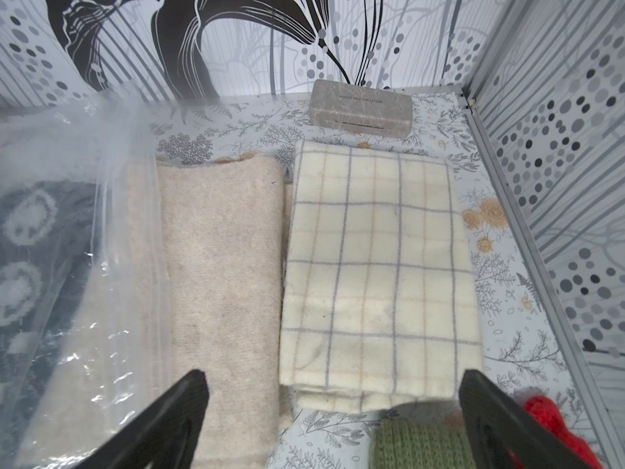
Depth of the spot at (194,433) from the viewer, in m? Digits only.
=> 0.090
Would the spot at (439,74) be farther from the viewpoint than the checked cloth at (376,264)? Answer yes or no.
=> Yes
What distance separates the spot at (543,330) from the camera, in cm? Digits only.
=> 29.0
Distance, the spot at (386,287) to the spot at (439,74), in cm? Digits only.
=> 40.7
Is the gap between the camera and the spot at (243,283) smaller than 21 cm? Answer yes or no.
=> No
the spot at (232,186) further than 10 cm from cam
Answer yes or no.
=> Yes
